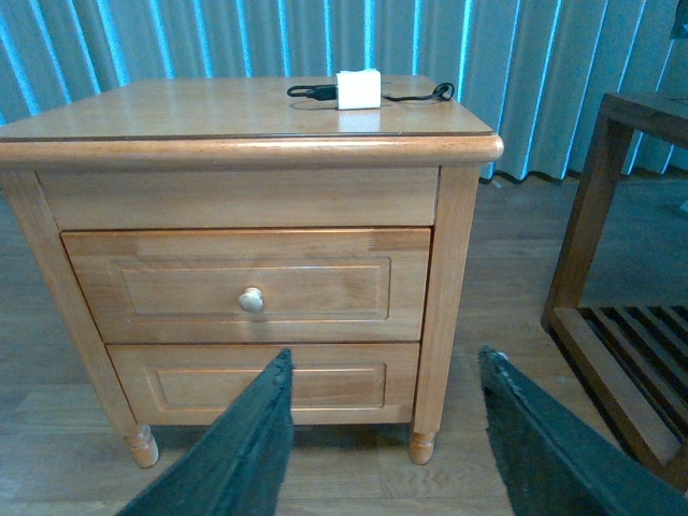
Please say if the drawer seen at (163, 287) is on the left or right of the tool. Left.
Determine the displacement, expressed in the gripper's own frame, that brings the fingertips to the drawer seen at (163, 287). Left 20.4 cm, down 18.4 cm and forward 30.9 cm.
